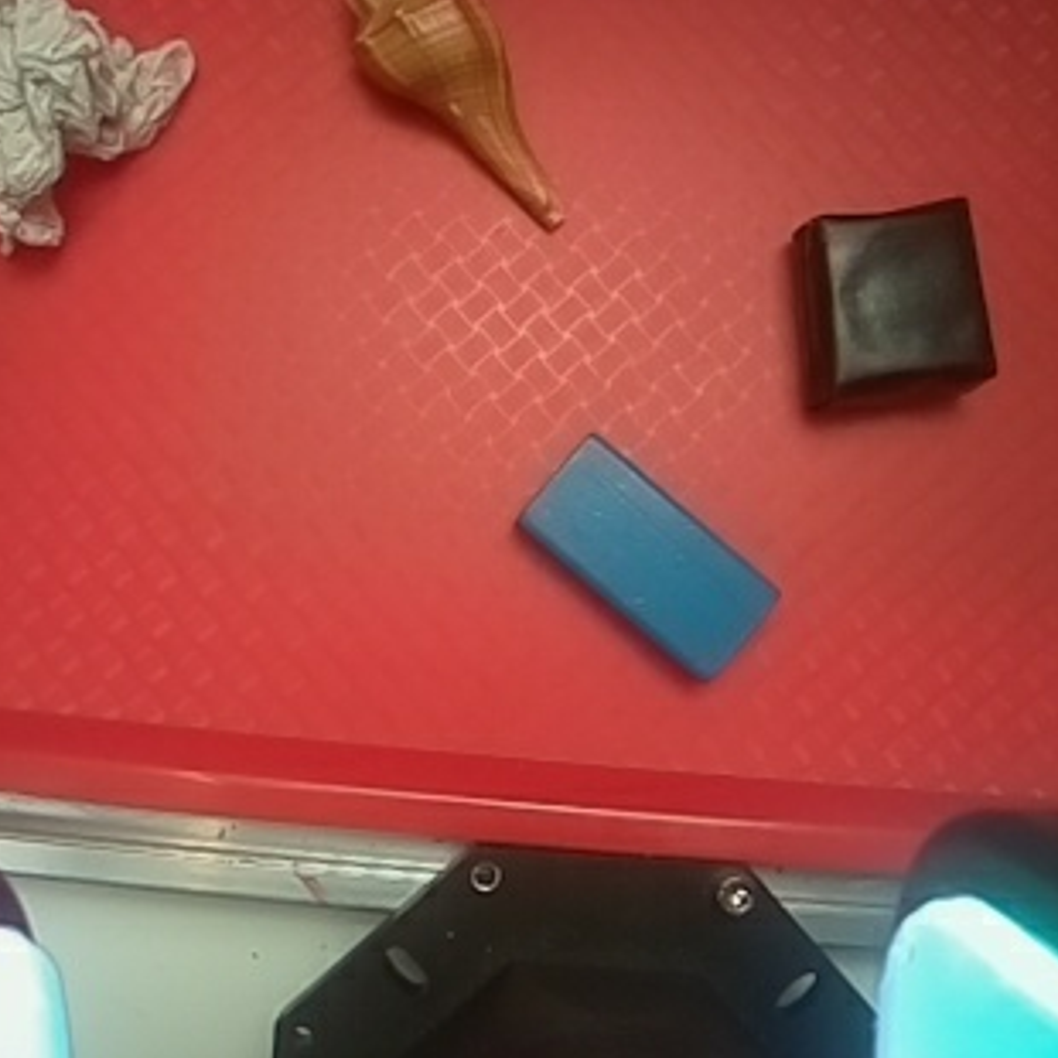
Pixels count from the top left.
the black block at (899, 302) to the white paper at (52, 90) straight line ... 216 millimetres
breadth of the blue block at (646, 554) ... 31 millimetres
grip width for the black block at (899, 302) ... 46 millimetres
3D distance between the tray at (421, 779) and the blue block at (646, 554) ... 81 millimetres
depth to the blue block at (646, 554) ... 288 millimetres
